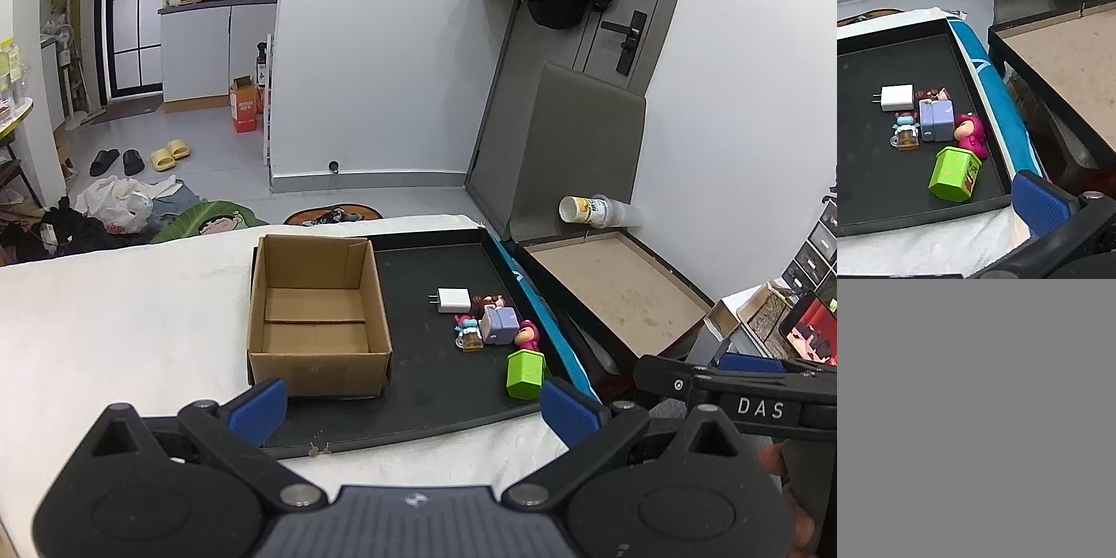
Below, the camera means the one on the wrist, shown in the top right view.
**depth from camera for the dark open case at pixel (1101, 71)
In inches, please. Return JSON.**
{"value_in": 25.5}

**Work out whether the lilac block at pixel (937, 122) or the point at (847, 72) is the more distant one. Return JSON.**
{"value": "point at (847, 72)"}

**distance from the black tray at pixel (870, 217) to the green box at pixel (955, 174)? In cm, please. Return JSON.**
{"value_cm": 11.8}

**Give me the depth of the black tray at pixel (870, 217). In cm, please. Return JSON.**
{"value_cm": 44.1}

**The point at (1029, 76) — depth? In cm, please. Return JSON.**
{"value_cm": 60.5}

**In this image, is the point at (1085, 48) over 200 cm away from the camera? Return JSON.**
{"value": false}

